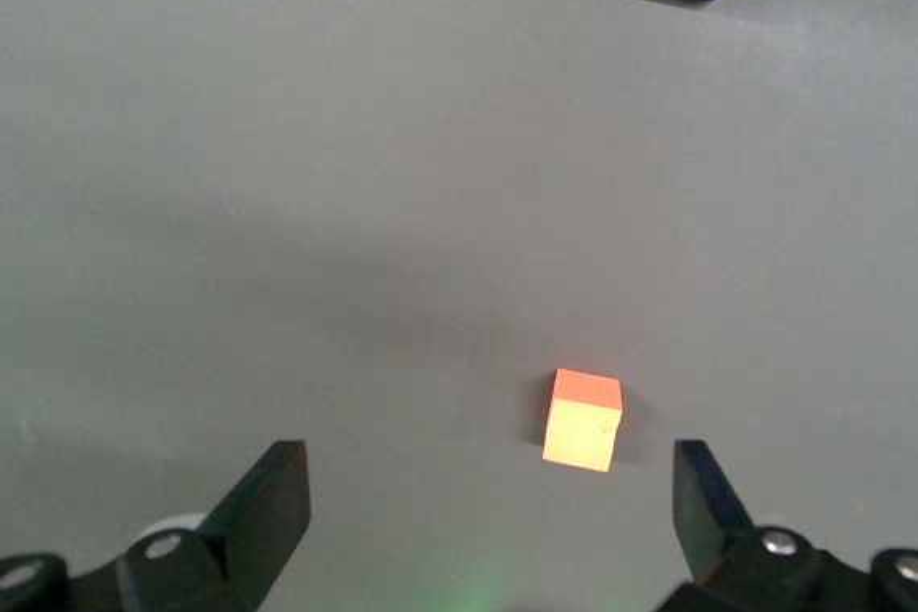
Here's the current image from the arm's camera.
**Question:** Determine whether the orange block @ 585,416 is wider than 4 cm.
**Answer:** Yes.

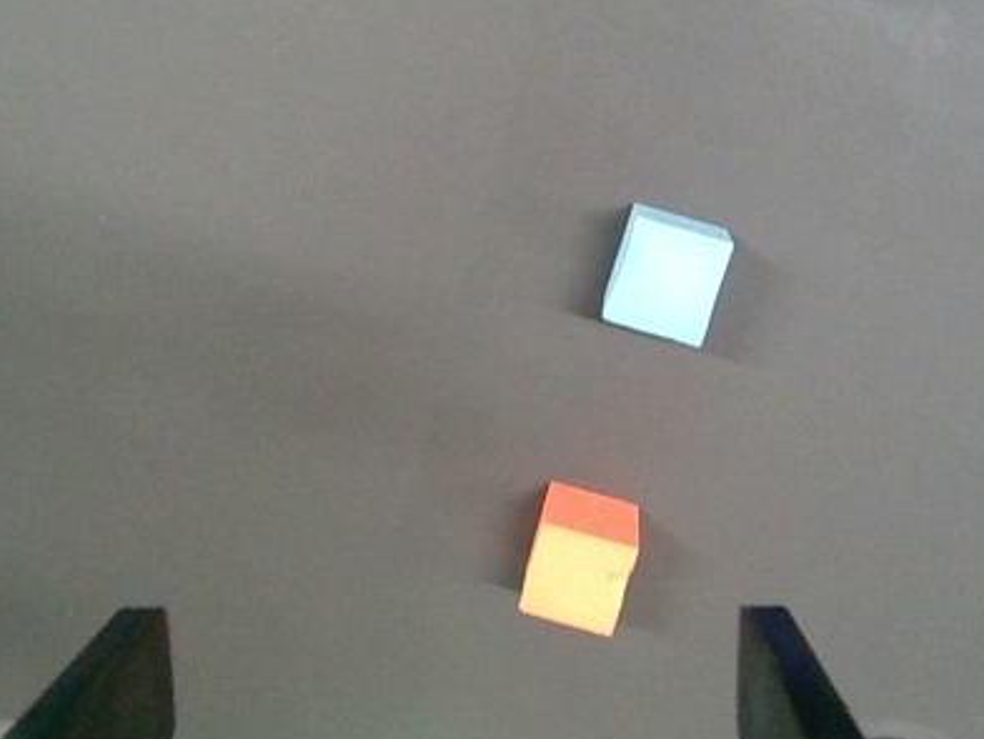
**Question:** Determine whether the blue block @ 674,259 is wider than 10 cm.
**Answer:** No.

